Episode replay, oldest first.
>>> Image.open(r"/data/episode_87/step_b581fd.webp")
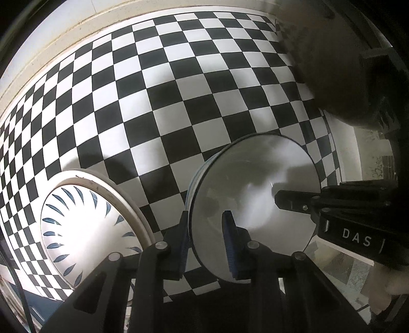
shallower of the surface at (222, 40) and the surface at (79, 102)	surface at (79, 102)
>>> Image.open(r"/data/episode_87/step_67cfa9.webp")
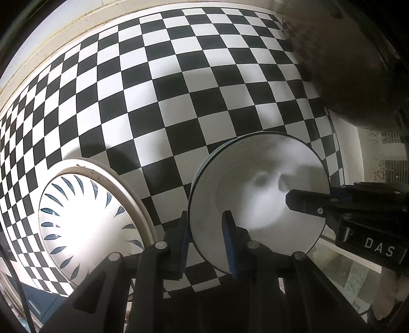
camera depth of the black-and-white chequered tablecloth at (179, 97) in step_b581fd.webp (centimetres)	19.7
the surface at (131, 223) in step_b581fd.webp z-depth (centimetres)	15.6
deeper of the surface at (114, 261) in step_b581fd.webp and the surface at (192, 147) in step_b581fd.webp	surface at (192, 147) in step_b581fd.webp
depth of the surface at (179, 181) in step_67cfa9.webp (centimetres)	19.7
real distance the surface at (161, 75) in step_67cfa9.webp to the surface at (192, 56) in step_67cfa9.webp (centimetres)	5.9
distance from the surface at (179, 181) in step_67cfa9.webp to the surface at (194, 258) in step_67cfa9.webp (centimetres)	11.3
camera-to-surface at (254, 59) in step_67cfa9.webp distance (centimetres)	20.6
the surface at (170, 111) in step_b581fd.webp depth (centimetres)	19.5
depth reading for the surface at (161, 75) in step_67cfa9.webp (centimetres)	18.5
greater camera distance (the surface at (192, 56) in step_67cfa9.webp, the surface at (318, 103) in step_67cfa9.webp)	surface at (318, 103) in step_67cfa9.webp
